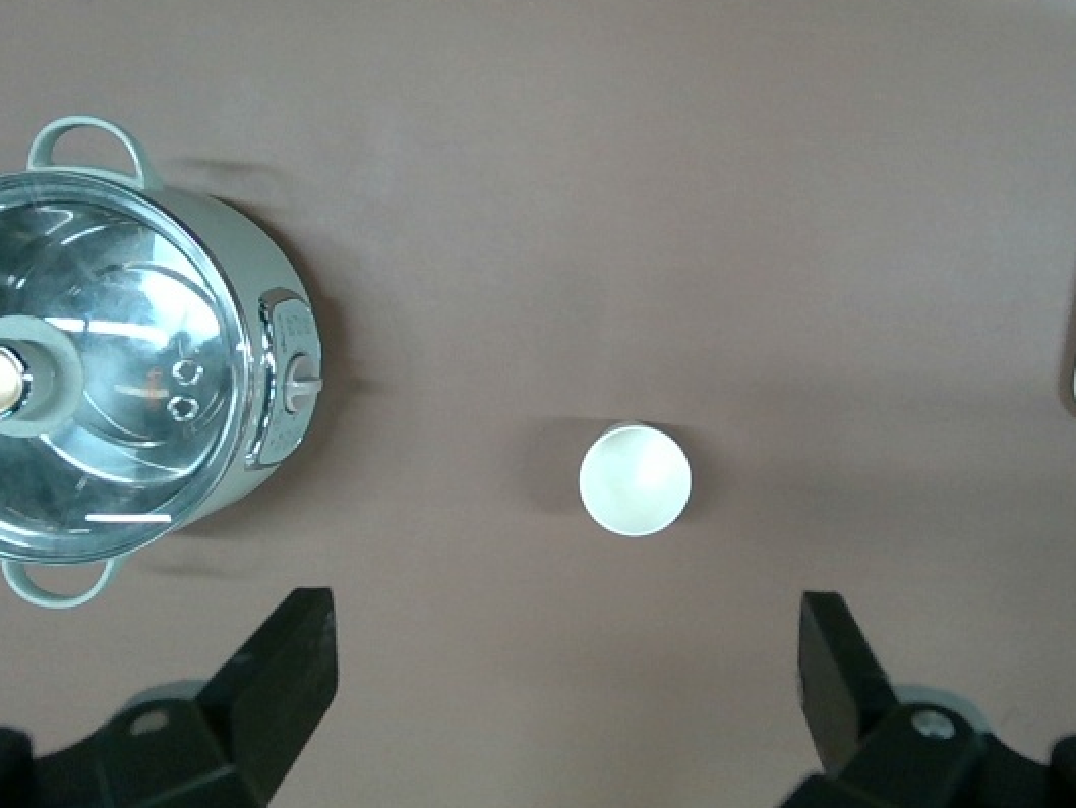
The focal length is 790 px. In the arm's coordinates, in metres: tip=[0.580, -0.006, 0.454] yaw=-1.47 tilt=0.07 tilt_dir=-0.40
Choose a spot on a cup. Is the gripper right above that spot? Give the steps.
Cup: at (635, 475)
Spot straight below the gripper: (585, 400)
Offset right in the image ≈ 0.035 m
Offset up in the image ≈ -0.045 m
Image right, in the arm's axes = (cos(yaw), sin(yaw)) = (cos(-1.47), sin(-1.47)) = (0.101, -0.995)
Image up, in the arm's axes = (-sin(yaw), cos(yaw)) = (0.995, 0.101)
Move = offset right × image right + offset up × image up = 0.035 × (0.101, -0.995) + (-0.045) × (0.995, 0.101) = (-0.041, -0.039) m
New position = tip + move = (0.580, -0.006) + (-0.041, -0.039) = (0.539, -0.045) m
Length of the move = √((-0.041)² + (-0.039)²) = 0.057 m
Lined up (within 0.02 m)? 0.057 ≥ 0.02, so no
